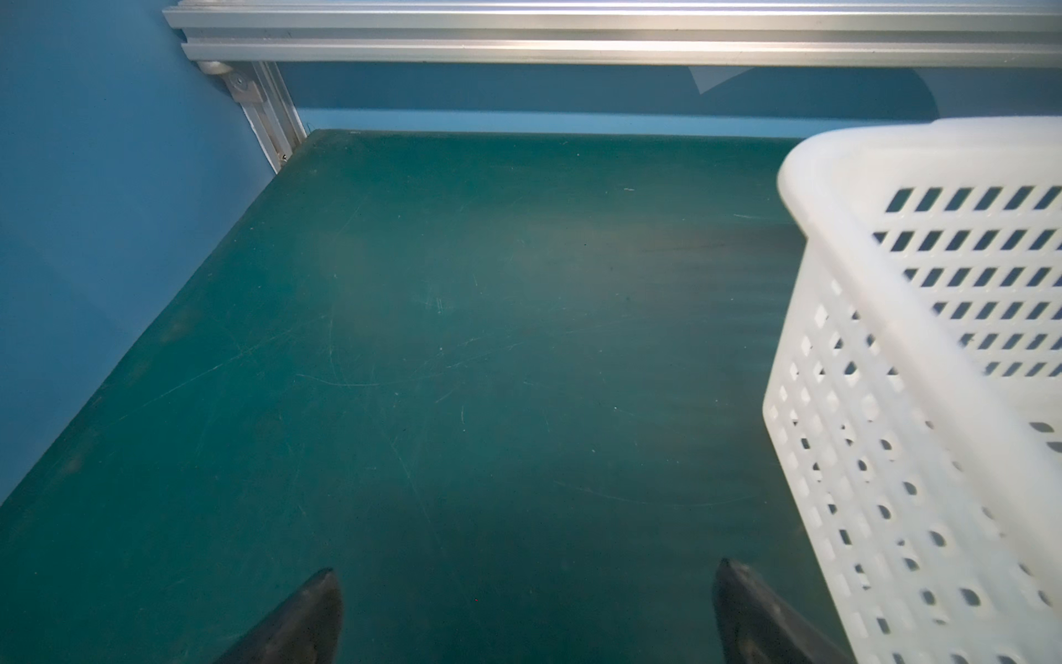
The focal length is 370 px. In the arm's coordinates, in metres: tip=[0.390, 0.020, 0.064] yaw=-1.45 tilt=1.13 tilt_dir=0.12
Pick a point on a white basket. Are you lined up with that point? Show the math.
White basket: pixel (942, 503)
Going straight down, the gripper lands at: (523, 591)
Error right in the picture ≈ 0.104 m
Error up in the picture ≈ 0.008 m
Picture right, in the arm's axes = (cos(yaw), sin(yaw)) = (cos(-1.45), sin(-1.45)) = (0.121, -0.993)
Picture up, in the arm's axes = (-sin(yaw), cos(yaw)) = (0.993, 0.121)
Move = error right × picture right + error up × picture up = 0.104 × (0.121, -0.993) + 0.008 × (0.993, 0.121) = (0.021, -0.102) m
Goal = tip + move = (0.390, 0.020) + (0.021, -0.102) = (0.411, -0.082) m
Length of the move = √(0.021² + (-0.102)²) = 0.104 m
Lined up (within 0.02 m)? 0.104 ≥ 0.02, so no
